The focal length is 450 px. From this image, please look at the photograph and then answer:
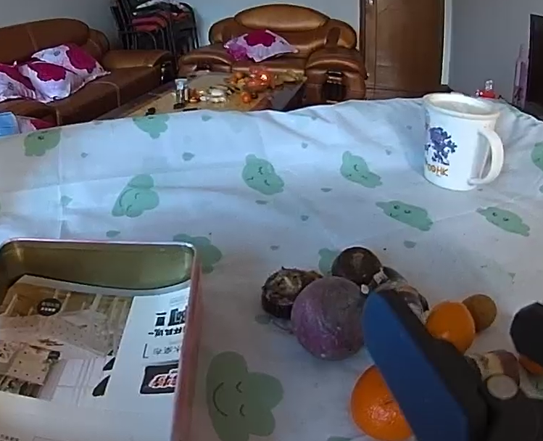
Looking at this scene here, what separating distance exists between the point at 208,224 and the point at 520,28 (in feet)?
9.604

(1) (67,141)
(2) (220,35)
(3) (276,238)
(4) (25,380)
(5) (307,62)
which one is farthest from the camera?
(2) (220,35)

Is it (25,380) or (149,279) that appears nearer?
(25,380)

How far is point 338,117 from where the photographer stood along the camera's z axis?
0.564 m

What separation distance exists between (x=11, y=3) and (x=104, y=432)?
356.5 centimetres

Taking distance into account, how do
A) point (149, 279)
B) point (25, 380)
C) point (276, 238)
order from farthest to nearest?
point (276, 238), point (149, 279), point (25, 380)

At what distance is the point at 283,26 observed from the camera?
3680 millimetres

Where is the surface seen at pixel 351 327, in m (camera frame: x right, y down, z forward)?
(0.048, 0.063, 0.253)

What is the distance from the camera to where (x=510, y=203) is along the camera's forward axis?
47.0 centimetres

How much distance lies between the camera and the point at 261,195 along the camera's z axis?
471 mm

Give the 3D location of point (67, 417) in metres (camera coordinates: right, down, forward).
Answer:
(-0.107, 0.115, 0.213)

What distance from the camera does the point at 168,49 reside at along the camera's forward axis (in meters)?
3.829

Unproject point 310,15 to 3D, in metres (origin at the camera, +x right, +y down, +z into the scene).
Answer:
(0.413, -1.811, 3.691)

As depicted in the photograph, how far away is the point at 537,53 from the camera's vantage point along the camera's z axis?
5.582ft

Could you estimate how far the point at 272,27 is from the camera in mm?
3693

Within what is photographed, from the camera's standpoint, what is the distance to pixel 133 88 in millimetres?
2907

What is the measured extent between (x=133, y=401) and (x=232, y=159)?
0.334 meters

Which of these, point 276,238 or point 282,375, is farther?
point 276,238

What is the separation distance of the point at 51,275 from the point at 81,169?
0.587 ft

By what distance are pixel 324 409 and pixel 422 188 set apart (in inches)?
13.26

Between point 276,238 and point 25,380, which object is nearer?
point 25,380

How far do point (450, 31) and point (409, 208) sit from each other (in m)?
4.275

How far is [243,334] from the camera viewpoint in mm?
292
